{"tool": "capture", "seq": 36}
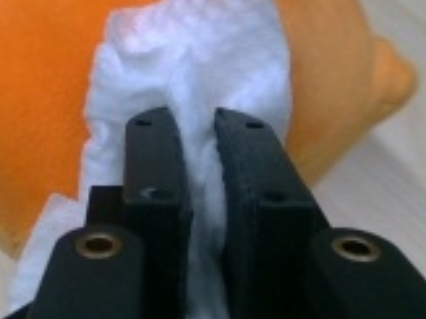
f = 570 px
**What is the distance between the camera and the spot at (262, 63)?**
~10.9 cm

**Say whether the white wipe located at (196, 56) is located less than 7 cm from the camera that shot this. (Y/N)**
N

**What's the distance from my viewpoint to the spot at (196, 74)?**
~10.2 cm

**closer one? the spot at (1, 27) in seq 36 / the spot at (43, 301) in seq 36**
the spot at (43, 301) in seq 36

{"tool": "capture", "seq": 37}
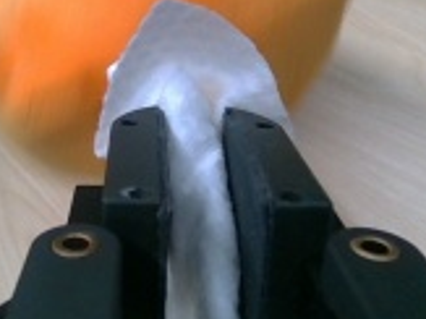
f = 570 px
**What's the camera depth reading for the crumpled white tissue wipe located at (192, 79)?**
~12.0 cm

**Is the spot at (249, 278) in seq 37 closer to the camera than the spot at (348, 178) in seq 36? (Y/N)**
Y

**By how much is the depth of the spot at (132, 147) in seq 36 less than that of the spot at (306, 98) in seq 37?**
18.4 cm

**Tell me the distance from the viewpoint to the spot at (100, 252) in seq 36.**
~7.0 cm

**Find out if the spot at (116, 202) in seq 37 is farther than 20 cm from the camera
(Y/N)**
N

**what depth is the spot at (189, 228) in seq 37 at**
~8.8 cm

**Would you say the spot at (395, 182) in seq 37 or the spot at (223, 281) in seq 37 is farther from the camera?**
the spot at (395, 182) in seq 37

